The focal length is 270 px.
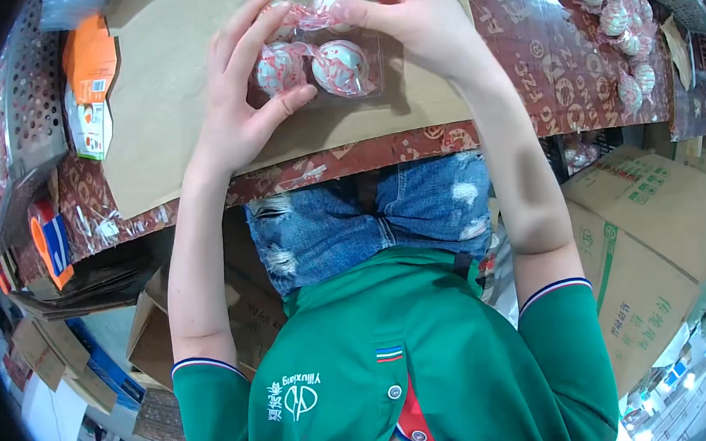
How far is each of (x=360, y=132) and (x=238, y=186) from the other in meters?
0.14

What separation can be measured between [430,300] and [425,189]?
0.477 feet

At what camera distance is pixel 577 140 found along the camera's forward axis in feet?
1.86

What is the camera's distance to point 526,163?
0.628ft

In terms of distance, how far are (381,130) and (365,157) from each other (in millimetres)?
33

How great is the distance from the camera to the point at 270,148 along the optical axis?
25.4 centimetres

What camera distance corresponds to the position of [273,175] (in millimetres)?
271

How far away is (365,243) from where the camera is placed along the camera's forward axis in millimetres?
340

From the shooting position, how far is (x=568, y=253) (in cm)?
21.0

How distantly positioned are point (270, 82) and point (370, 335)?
221 mm

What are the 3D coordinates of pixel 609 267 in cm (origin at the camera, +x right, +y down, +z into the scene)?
(53.3, 10.7, 36.6)

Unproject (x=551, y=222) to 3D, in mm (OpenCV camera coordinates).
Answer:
(187, 3, 206)

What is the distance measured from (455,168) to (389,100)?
11.9 cm

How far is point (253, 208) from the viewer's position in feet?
1.05

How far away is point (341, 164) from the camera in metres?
0.27

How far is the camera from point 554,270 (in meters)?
0.21

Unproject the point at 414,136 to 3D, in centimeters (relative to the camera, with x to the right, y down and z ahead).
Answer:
(6.2, -8.5, 25.9)
